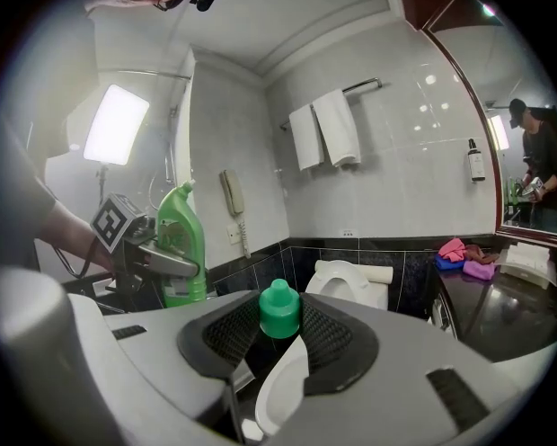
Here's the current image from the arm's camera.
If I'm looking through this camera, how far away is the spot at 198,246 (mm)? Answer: 207mm.
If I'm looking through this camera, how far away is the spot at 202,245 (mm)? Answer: 215mm.
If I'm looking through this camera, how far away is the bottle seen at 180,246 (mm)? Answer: 196mm.
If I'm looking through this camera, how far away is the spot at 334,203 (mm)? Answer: 694mm.
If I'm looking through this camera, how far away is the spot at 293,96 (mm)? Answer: 703mm.
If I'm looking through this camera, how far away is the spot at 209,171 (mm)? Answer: 568mm.
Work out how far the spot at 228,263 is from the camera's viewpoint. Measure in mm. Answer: 616mm.
